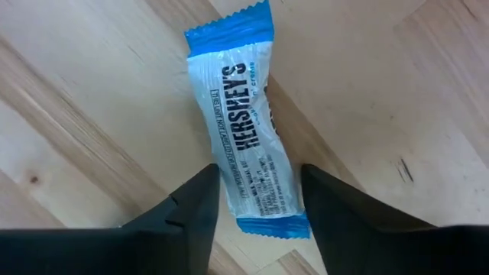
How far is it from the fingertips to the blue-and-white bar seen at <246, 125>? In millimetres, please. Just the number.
31
